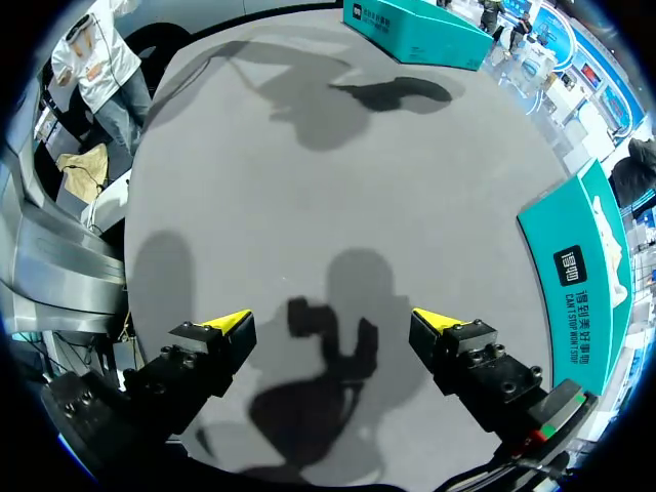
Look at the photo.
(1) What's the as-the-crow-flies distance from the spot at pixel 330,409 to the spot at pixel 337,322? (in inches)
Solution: It comes to 4.2 inches.
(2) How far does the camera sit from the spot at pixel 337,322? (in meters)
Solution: Looks like 0.215 meters.
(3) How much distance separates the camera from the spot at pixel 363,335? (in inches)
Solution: Roughly 8.3 inches.
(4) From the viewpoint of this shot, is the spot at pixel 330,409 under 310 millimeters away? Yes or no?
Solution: yes
